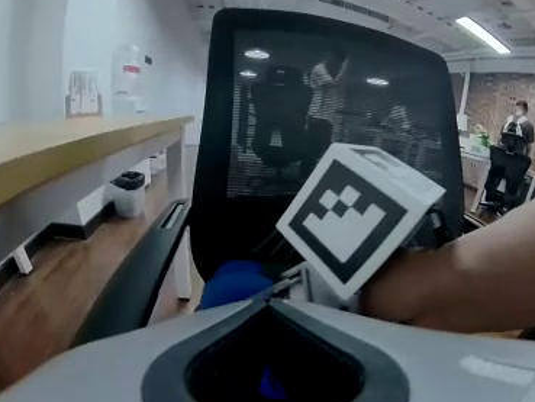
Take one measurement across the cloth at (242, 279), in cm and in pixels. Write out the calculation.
Real size ≈ 7.3 cm
Endpoints: (203, 288), (265, 274)
Size in the image = √((265 − 203)² + (288 − 274)²) = 64 px
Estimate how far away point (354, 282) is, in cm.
10.4
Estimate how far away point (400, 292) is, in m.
0.101
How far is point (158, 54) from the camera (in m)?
2.429
